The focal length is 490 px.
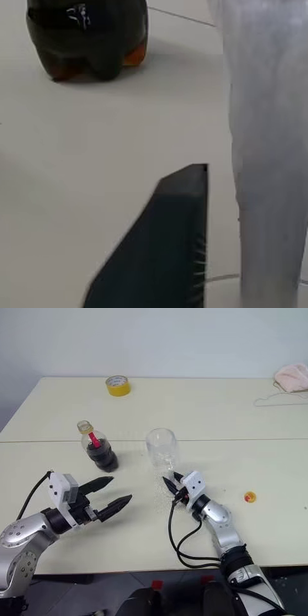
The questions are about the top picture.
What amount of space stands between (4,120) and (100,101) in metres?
0.05

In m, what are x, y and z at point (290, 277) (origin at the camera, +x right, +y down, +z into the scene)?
(0.025, 0.023, 0.088)

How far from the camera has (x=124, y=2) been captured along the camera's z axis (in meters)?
0.25

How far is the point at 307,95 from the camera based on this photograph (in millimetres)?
75

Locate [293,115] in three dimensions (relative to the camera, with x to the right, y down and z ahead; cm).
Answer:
(2.2, -0.6, 7.4)

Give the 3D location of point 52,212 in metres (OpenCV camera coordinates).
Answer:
(-0.034, 0.020, 0.173)

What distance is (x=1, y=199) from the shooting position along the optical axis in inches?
7.20

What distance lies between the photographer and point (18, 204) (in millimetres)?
179

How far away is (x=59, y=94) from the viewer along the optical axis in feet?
0.89

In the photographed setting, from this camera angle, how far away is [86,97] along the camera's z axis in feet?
0.87

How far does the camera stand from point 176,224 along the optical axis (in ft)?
0.23

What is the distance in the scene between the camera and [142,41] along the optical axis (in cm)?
27.4

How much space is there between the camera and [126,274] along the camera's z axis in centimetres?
6.6
